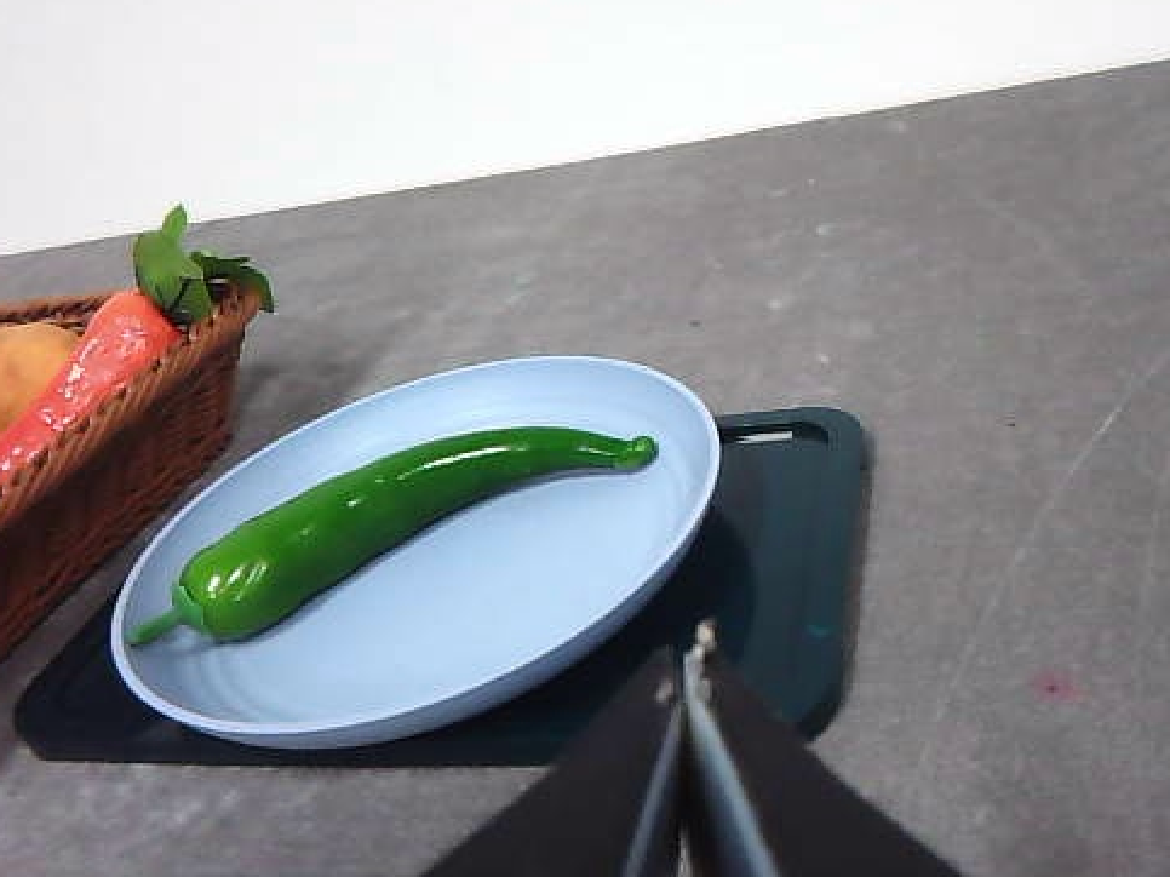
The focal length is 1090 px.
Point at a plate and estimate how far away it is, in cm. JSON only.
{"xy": [490, 602], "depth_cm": 35.0}
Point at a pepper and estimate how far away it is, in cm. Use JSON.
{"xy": [248, 580], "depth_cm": 34.7}
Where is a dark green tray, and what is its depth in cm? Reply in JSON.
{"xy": [766, 568], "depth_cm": 33.7}
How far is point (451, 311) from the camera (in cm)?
57.8
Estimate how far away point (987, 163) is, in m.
0.58
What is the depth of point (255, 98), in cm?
75.3
